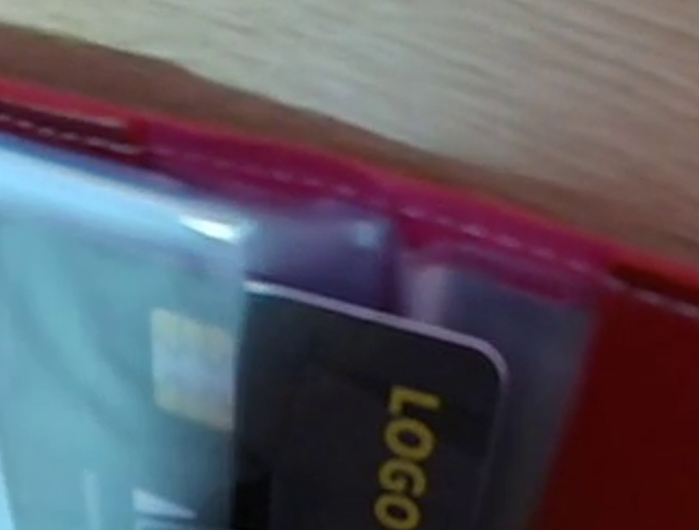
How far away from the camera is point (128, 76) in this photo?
8.4 centimetres

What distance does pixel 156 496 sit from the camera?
0.305ft

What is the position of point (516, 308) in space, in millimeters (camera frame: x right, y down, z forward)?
(13, 3, 72)

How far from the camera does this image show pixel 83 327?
0.088m

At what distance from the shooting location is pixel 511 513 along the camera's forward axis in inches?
3.17

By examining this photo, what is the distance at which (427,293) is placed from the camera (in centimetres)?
7.5

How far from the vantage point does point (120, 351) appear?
3.43 inches

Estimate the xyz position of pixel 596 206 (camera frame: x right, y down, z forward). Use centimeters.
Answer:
(1.9, -0.4, 6.9)

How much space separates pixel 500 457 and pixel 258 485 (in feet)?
0.078

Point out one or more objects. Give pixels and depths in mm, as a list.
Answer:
- dark flat credit card (332,498): 84 mm

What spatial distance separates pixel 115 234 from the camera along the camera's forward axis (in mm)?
82

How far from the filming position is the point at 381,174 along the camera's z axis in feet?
0.248

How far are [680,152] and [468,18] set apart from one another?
0.062 ft

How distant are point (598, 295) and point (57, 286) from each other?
5.2 cm
